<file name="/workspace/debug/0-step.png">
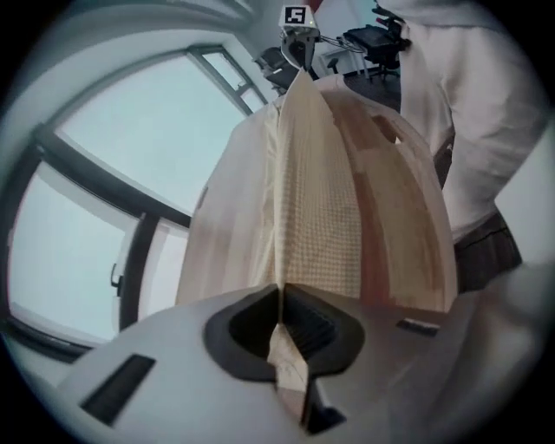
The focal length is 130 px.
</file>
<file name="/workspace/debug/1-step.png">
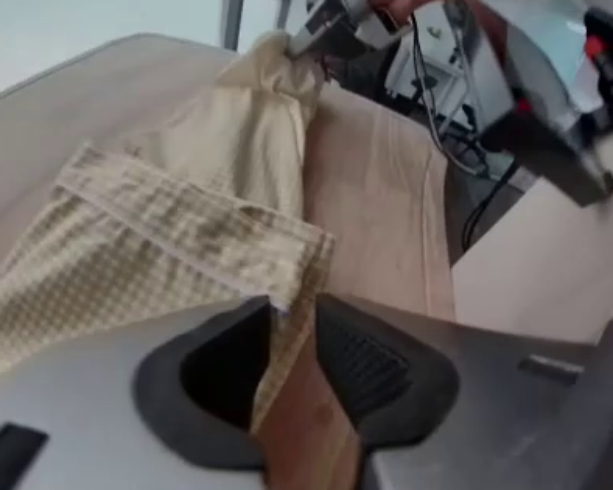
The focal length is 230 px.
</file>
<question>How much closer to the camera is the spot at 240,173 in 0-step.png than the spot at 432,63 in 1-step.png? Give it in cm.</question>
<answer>150.4</answer>
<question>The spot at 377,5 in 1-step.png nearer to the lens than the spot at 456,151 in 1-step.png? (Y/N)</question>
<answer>Y</answer>
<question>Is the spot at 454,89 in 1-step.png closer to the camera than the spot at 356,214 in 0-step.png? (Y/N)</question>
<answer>N</answer>
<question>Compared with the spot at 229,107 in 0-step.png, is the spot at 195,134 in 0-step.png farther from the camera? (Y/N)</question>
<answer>N</answer>
